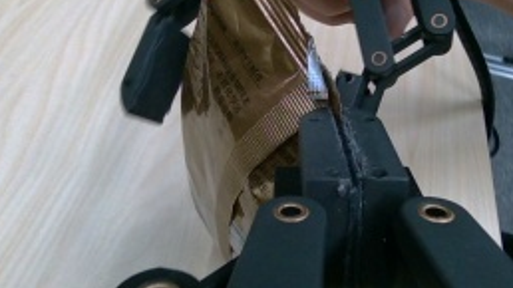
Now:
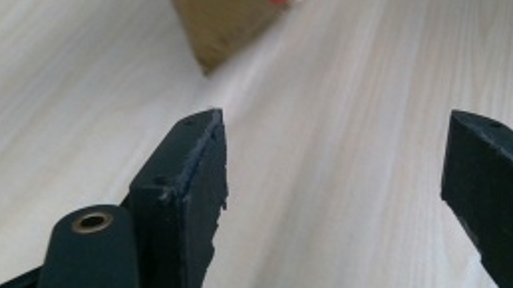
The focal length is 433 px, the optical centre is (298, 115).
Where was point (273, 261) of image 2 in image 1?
out of view
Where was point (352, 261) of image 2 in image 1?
out of view
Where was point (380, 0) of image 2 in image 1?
hidden
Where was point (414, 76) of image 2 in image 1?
hidden
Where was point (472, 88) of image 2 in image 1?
hidden
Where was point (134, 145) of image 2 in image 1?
out of view
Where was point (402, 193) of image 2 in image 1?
out of view
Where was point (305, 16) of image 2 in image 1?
hidden
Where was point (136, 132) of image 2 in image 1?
hidden
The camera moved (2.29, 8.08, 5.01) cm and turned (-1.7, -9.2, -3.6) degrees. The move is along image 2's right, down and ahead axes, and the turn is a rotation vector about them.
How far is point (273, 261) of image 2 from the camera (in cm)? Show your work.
In image 1: out of view, so can't triangulate
Depth by eye ≈ 18.6 cm
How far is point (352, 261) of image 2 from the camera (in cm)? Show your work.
In image 1: out of view, so can't triangulate
Depth by eye ≈ 18.8 cm
